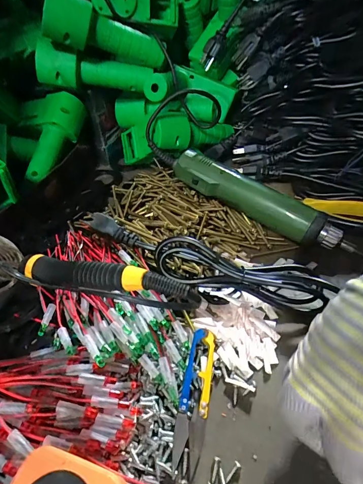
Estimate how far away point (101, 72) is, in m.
0.380
